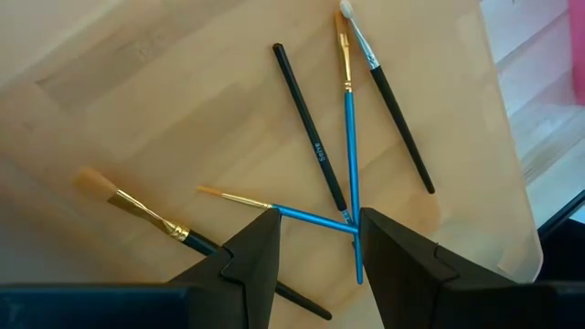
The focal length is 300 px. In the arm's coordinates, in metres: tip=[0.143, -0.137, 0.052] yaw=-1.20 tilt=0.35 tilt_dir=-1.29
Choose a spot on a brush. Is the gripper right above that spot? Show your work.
Brush: at (378, 76)
Where the gripper would land: (274, 162)
Gap right in the picture ~ 0.062 m
Gap up in the picture ~ 0.043 m
Picture right, in the arm's axes = (cos(yaw), sin(yaw)) = (cos(-1.20), sin(-1.20)) = (0.362, -0.932)
Picture up, in the arm's axes = (-sin(yaw), cos(yaw)) = (0.932, 0.362)
Move = gap right * picture right + gap up * picture up = 0.062 * (0.362, -0.932) + 0.043 * (0.932, 0.362) = (0.063, -0.042) m
New position = tip + move = (0.143, -0.137) + (0.063, -0.042) = (0.206, -0.179) m
Distance to move = sqrt(0.063**2 + (-0.042)**2) = 0.076 m
Lined up (within 0.02 m)? 0.076 >= 0.02, so no
